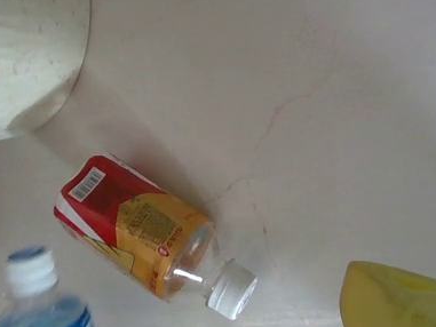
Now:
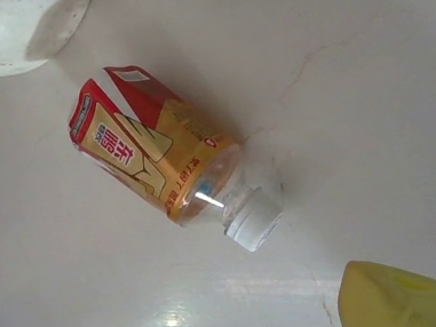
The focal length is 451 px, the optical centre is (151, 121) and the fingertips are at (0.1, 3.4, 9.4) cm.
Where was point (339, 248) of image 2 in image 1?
[321, 285]
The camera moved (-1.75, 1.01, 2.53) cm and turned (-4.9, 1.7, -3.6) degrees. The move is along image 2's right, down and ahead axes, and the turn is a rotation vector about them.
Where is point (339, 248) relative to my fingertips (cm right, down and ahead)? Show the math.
In image 1: (321, 285)
Lens distortion: small
Without the rotation = (321, 285) rotated by (4.9, -1.7, 3.6) degrees = (292, 251)
Disparity in x = 292 - 339 = -47 px
Pixels from centre = 292 - 151 = 141 px
Depth = (focal length * move right - pixels from centre * move ahead) / disparity = (451 * (-1.75) - 141 * 2.53) / (-47) = (-789.25 - 356.73) / (-47) = -1145.98 / (-47) = 24.4 cm
Right of the camera = (x - centre x) * depth / focal length = (339 - 151) * 24.4 / 451 = 10.2 cm
Down from the camera = (y - centre y) * depth / focal length = (248 - 121) * 24.4 / 451 = 6.9 cm
From the fingertips = (right, down, depth) - fingertips = (10.2, 6.9, 24.4) - (0.1, 3.4, 9.4) = (10.1, 3.5, 15.0) cm
Between the fingers? no
